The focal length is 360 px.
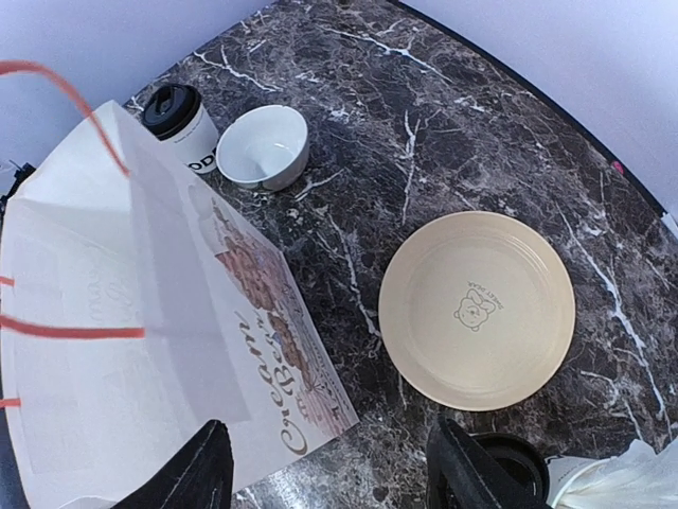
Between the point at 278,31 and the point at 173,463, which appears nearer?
the point at 173,463

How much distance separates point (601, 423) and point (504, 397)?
0.125m

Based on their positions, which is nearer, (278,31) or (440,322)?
(440,322)

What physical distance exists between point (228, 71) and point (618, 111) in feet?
2.021

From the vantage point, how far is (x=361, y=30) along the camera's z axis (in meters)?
0.541

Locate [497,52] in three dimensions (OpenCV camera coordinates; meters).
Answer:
(0.262, -0.315, 0.463)

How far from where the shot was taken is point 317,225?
0.424m

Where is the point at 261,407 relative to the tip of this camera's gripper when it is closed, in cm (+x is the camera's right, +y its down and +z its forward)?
(-3.5, 2.6, 8.0)

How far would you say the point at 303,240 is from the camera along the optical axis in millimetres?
421

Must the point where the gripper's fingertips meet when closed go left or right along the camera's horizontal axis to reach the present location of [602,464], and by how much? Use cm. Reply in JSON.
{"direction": "right", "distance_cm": 19.4}

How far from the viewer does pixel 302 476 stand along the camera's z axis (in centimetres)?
32.6

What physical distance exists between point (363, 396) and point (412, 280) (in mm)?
127

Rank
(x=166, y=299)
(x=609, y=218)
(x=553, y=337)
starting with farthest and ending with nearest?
(x=609, y=218), (x=553, y=337), (x=166, y=299)

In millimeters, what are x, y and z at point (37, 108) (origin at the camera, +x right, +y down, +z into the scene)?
(-618, -310, 554)

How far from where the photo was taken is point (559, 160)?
380mm

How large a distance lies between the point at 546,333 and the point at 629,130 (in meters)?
0.284

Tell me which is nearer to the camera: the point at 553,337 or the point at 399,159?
the point at 553,337

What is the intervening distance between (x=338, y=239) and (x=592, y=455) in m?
0.371

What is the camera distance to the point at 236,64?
58.2cm

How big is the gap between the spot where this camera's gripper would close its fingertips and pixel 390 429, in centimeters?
26.8

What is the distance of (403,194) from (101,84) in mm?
673

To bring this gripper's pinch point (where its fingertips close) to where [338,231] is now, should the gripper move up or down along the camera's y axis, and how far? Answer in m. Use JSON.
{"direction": "up", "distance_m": 0.079}

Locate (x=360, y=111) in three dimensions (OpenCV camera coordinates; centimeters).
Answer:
(4.3, -19.6, 47.1)

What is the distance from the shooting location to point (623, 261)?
0.320 metres

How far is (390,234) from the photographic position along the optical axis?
1.308 feet

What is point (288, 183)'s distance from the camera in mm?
429

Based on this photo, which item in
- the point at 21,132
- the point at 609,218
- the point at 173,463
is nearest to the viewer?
the point at 173,463
